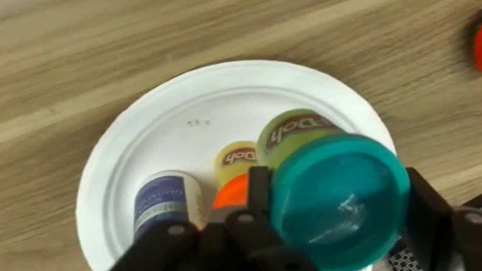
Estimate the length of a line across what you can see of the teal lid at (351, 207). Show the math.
Physical size ≈ 4.8 cm
Edges: (289, 156), (394, 242)
Size in the image = √((394 - 289)² + (242 - 156)²) = 136 px
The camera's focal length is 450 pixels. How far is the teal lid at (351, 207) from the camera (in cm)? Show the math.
Depth = focal length · physical size / size in the image = 450 · 4.8 / 136 = 15.9 cm
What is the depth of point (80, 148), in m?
0.28
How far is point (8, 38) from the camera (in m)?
0.24
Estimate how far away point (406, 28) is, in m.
0.28
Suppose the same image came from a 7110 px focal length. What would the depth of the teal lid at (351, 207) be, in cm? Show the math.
Depth = focal length · physical size / size in the image = 7110 · 4.8 / 136 = 250.9 cm
